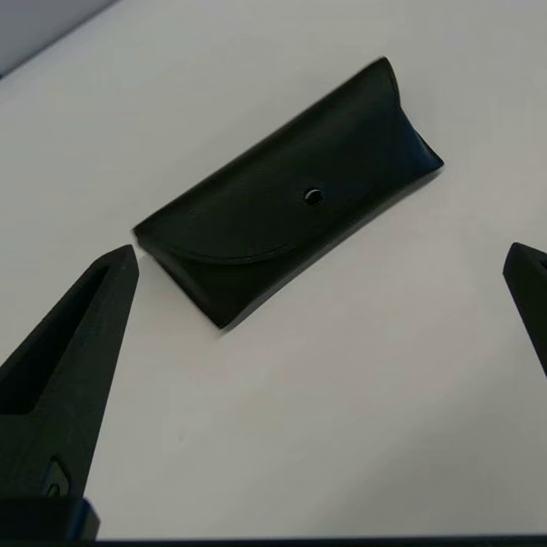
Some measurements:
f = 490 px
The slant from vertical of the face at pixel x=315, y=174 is 71°.
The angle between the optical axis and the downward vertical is 21°.
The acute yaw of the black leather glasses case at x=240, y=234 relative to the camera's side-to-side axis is 37°.
